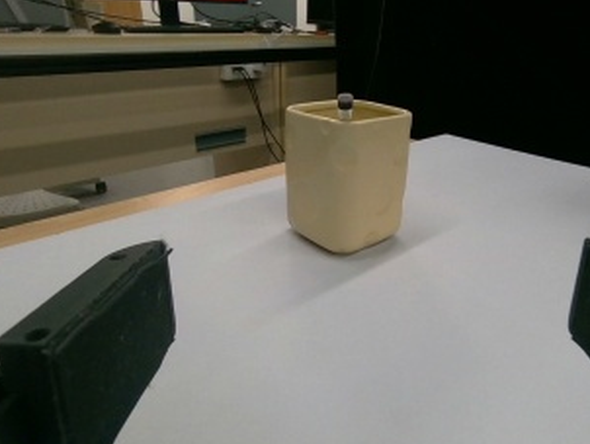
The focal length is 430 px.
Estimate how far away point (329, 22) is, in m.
1.819
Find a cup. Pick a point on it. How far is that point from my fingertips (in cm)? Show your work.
Where the fingertips would meet: at (360, 259), depth ≈ 11.4 cm
Cup: at (348, 175), depth ≈ 30.9 cm
Ahead = object depth − fingertip depth = 30.9 − 11.4 = 19.5 cm
Right of the fingertips ≈ 0.8 cm
Down from the fingertips ≈ -4.8 cm
Straight-line distance = √(ahead² + right² + down²) = √(19.5² + 0.8² + (-4.8)²) = 20.1 cm
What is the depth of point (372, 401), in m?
0.214
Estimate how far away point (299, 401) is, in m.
0.213
